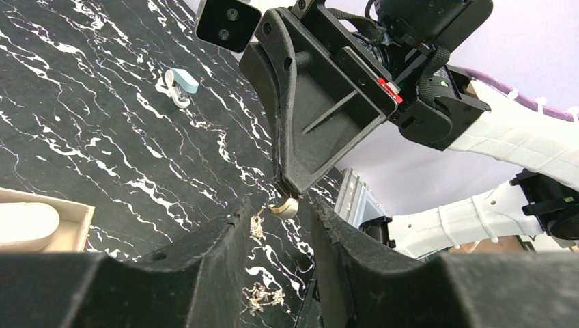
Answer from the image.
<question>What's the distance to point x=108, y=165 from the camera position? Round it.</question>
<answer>~38 cm</answer>
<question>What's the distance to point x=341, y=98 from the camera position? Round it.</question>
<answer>~18 cm</answer>
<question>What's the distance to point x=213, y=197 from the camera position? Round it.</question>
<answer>~47 cm</answer>
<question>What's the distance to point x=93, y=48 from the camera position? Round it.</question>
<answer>~44 cm</answer>
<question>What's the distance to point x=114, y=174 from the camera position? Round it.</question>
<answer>~38 cm</answer>
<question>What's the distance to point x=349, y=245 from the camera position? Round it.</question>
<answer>~8 cm</answer>
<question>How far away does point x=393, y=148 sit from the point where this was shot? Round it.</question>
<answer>~73 cm</answer>
